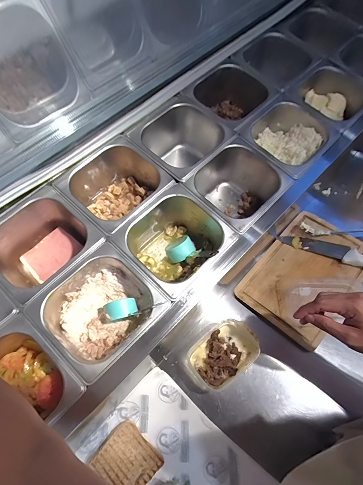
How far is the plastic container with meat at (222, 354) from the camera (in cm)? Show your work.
Edge pixels: (191, 378), (251, 331)
True span ≈ 15.0 cm
Span in pixels = √((251 - 191)² + (378 - 331)²) = 76 px
Focal length ≈ 260 px
Distance = focal length × true span / span in pixels = 260 × 15.0 / 76 = 51.3 cm
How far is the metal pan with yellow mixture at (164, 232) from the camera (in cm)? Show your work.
Edge pixels: (144, 271), (206, 209)
True span ≈ 16.5 cm
Span in pixels = √((206 - 144)² + (271 - 209)²) = 88 px
Distance = focal length × true span / span in pixels = 260 × 16.5 / 88 = 48.8 cm
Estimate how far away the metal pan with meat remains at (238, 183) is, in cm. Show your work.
Edge pixels: (212, 157), (269, 208)
True span ≈ 16.0 cm
Span in pixels = √((269 - 212)² + (208 - 157)²) = 76 px
Distance = focal length × true span / span in pixels = 260 × 16.0 / 76 = 54.7 cm
